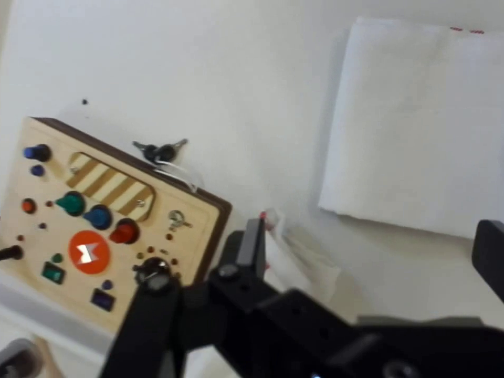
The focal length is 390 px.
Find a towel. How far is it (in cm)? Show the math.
Position in the image: (457, 104)
Opposite edges: (440, 232), (475, 30)
Size in pixels = sqrt((475 - 440)**2 + (232 - 30)**2) = 205 px
Physical size ~ 15.1 cm
Depth = focal length * physical size / size in pixels = 390 * 15.1 / 205 = 28.7 cm
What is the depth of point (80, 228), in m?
0.339
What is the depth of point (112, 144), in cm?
35.8
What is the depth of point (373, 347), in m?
0.079
